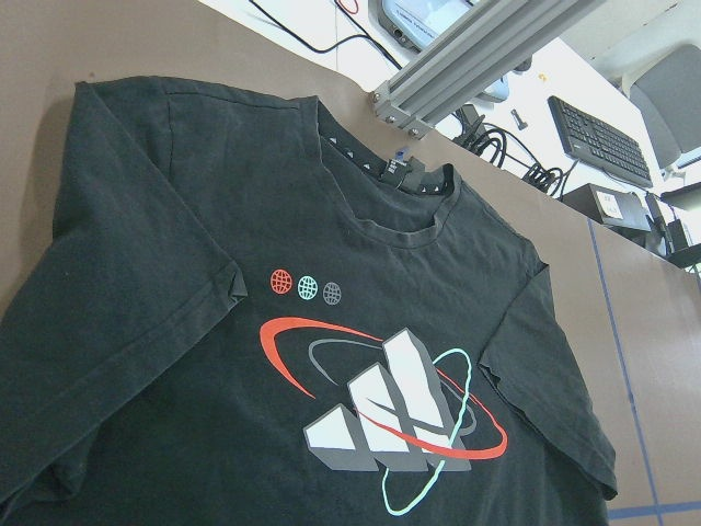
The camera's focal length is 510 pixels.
[request] Along the viewing direction, how far away is the aluminium post @ (482, 55)?
[reply] 17.4in
[request] Please report the distance between the lens and the spot at (641, 42).
[reply] 81.8in
[request] Let me know the depth of the spot at (61, 130).
[reply] 12.3in
[request] What distance separates the spot at (467, 431) from the camera?
[reply] 17.4in
[request] how far apart the spot at (467, 431) and the aluminium post @ (482, 55)
[reply] 12.9in
